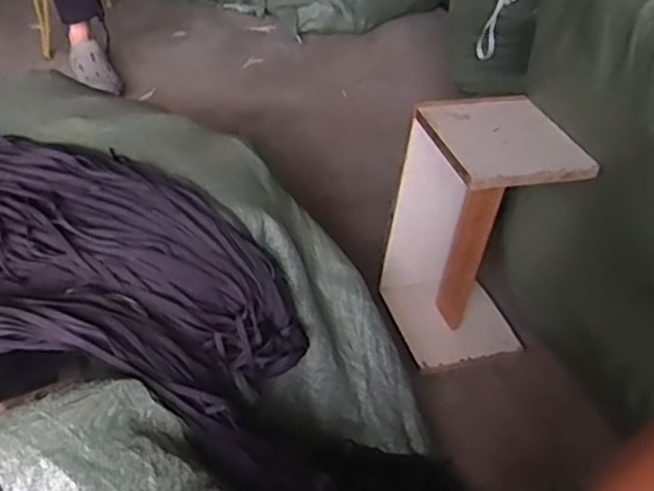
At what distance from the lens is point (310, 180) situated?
1.75 m

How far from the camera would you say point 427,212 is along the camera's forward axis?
116.0cm

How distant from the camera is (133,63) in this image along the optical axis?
2.03m

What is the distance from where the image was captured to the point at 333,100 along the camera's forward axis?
205.5 centimetres

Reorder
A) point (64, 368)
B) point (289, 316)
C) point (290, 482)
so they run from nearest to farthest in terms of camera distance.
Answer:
point (64, 368) < point (290, 482) < point (289, 316)

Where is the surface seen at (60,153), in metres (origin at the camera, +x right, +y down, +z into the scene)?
(-0.344, -0.119, 0.842)

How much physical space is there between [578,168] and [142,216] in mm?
631

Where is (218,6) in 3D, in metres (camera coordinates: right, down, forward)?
(-0.413, -0.911, 2.504)

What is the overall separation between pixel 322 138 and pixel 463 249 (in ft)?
2.74

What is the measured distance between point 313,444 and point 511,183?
0.46m

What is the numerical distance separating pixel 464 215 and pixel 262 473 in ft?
1.95

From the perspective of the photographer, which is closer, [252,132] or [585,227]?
[585,227]

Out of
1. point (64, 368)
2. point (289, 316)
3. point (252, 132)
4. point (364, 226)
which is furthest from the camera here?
point (252, 132)

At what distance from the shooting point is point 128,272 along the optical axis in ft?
2.41

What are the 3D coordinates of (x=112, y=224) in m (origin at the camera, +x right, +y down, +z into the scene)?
(-0.253, -0.025, 0.772)

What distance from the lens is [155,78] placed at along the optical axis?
2.01m

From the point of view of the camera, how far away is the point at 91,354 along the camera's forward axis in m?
0.64

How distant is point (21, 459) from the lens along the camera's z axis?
1.800 ft

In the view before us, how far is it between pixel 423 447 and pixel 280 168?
1035 millimetres

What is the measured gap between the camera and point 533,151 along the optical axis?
1.02 m

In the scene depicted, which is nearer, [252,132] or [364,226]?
[364,226]

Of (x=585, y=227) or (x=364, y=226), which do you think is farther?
(x=364, y=226)

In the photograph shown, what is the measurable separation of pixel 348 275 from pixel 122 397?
1.592ft
